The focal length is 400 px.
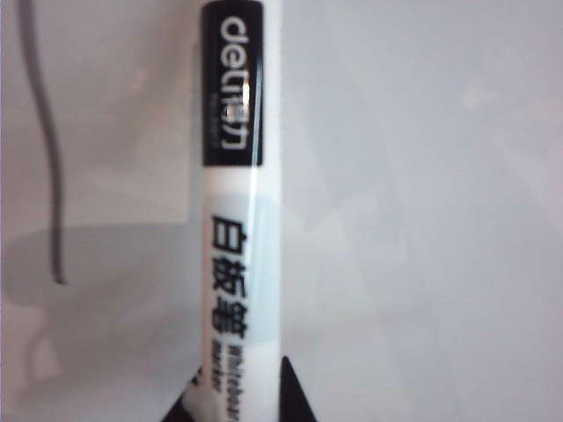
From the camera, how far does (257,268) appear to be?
0.08 m

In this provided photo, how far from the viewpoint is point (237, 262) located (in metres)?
0.08

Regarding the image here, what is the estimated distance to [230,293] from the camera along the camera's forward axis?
0.265ft
